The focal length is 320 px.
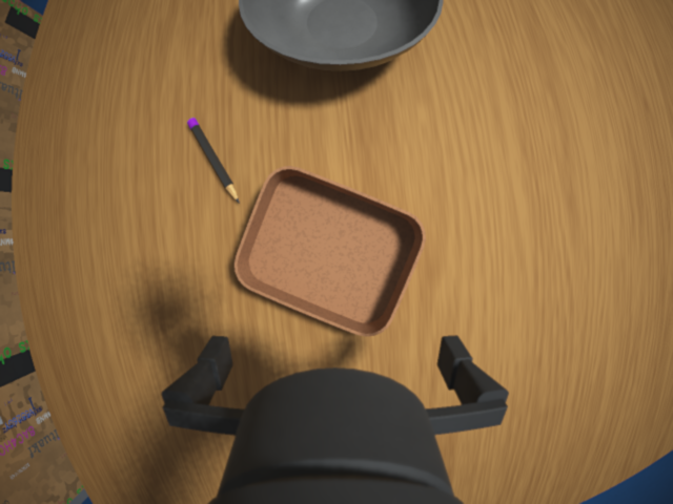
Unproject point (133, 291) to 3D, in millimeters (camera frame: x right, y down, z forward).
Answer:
(-187, 36, 257)

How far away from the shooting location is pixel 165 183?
24.9 centimetres

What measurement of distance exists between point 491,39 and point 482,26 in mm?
16

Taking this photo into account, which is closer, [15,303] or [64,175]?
[64,175]

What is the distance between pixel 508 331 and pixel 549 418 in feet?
0.398

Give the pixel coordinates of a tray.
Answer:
(329,251)

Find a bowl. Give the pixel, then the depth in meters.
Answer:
(340, 29), 0.232 meters

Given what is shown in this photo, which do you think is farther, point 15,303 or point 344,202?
point 15,303

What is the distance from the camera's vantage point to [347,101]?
0.239m

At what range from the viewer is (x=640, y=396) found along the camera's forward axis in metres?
0.242

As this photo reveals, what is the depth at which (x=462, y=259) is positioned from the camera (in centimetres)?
24.3

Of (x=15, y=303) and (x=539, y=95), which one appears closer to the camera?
(x=539, y=95)

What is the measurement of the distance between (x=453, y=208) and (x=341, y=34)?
174 mm

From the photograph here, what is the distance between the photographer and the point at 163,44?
242 mm

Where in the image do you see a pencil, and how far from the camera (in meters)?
[212,158], 0.239 meters

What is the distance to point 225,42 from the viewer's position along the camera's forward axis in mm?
240

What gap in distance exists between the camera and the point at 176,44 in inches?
9.50

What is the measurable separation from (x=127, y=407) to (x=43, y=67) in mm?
436

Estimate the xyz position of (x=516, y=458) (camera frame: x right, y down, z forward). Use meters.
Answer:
(0.187, 0.214, 0.252)

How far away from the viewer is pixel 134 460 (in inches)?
10.65
